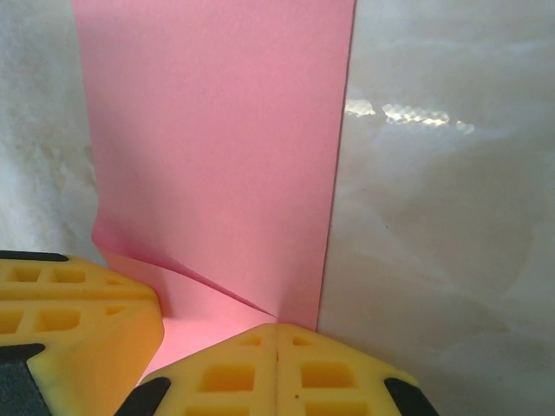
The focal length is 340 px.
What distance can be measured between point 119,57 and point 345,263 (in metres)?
0.087

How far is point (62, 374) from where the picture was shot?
7.9 cm

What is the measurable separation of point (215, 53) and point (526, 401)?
0.312 feet

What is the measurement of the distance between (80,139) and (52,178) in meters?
0.033

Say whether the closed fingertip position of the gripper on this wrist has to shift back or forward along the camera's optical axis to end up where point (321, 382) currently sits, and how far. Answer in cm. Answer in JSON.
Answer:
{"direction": "back", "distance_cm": 2.2}

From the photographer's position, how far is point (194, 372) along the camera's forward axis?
66mm

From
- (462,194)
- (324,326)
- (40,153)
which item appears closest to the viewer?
(462,194)

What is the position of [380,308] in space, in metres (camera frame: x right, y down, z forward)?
(0.022, 0.021, 0.073)

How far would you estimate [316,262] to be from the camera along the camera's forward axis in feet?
0.259

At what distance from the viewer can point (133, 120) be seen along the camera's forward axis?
0.103m

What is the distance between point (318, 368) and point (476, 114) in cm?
5.6

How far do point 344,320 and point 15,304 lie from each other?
8.7 cm

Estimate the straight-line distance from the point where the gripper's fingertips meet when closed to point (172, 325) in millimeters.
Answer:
47

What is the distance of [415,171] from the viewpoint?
0.062m

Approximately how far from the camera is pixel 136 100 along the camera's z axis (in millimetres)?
100

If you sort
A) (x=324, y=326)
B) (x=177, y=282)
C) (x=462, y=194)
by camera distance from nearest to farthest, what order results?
(x=462, y=194)
(x=324, y=326)
(x=177, y=282)

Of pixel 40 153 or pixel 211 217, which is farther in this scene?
pixel 40 153

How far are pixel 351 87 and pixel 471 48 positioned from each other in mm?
20

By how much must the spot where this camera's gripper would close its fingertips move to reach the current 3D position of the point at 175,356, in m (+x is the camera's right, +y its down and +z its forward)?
(-0.038, 0.018, 0.031)

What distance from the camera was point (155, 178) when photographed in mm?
104

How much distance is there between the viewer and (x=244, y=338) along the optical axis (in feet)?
0.264

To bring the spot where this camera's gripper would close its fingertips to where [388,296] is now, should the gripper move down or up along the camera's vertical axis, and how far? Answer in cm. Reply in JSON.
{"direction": "up", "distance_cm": 1.8}

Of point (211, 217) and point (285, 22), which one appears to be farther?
point (211, 217)

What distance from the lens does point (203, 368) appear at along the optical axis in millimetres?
68

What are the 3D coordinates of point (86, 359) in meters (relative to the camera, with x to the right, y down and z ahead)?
(-0.048, 0.037, 0.085)

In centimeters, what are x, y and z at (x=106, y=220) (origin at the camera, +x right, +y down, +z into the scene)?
(-6.4, 0.3, 12.7)
